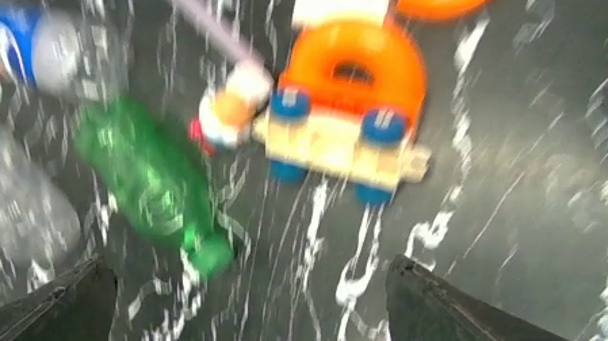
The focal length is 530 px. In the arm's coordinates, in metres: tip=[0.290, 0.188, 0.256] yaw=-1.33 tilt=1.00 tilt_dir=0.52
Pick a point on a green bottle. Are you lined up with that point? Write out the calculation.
Green bottle: pixel (152, 169)
Going straight down, the gripper lands at: (389, 251)
Gap right in the picture ≈ -0.156 m
Gap up in the picture ≈ 0.058 m
Picture right, in the arm's axes = (cos(yaw), sin(yaw)) = (cos(-1.33), sin(-1.33)) = (0.238, -0.971)
Picture up, in the arm's axes = (-sin(yaw), cos(yaw)) = (0.971, 0.238)
Move = gap right × picture right + gap up × picture up = -0.156 × (0.238, -0.971) + 0.058 × (0.971, 0.238) = (0.019, 0.165) m
Goal = tip + move = (0.290, 0.188) + (0.019, 0.165) = (0.309, 0.353) m
Distance to move = √(0.019² + 0.165²) = 0.166 m
Lined up (within 0.02 m)? 0.166 ≥ 0.02, so no
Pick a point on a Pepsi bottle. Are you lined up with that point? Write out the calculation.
Pepsi bottle: pixel (61, 54)
Going straight down, the gripper lands at: (389, 251)
Gap right in the picture ≈ -0.248 m
Gap up in the picture ≈ 0.157 m
Picture right, in the arm's axes = (cos(yaw), sin(yaw)) = (cos(-1.33), sin(-1.33)) = (0.238, -0.971)
Picture up, in the arm's axes = (-sin(yaw), cos(yaw)) = (0.971, 0.238)
Move = gap right × picture right + gap up × picture up = -0.248 × (0.238, -0.971) + 0.157 × (0.971, 0.238) = (0.093, 0.278) m
Goal = tip + move = (0.290, 0.188) + (0.093, 0.278) = (0.383, 0.466) m
Distance to move = √(0.093² + 0.278²) = 0.293 m
Lined up (within 0.02 m)? 0.293 ≥ 0.02, so no
